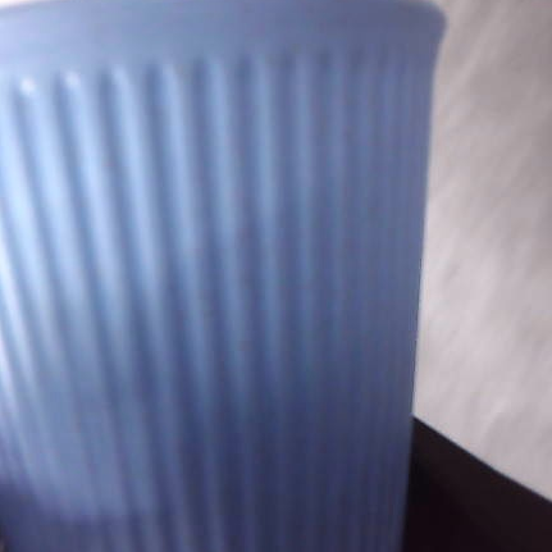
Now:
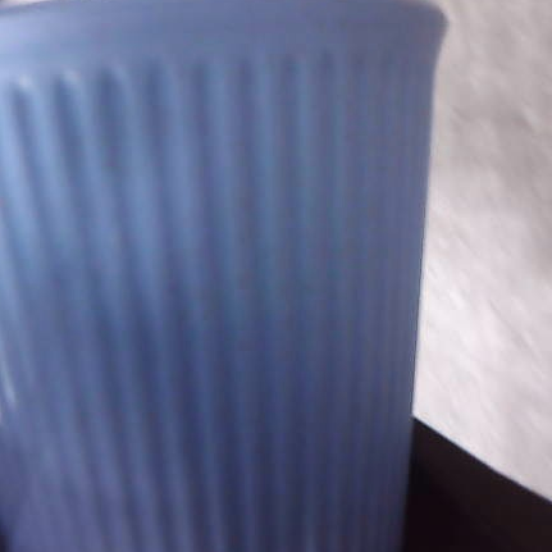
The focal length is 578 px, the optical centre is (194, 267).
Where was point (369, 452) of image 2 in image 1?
on the gripper
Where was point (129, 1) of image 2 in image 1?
moved
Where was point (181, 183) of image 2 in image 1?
moved
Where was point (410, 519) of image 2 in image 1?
on the gripper
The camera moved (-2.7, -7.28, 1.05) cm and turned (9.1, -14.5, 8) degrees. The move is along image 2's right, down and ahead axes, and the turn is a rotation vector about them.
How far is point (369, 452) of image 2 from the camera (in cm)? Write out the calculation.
Same point in image 1: it moves with the camera, so can't triangulate
Depth ≈ 7.8 cm
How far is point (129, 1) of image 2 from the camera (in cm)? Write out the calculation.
Same point in image 1: it moved, so can't triangulate
Depth ≈ 5.4 cm
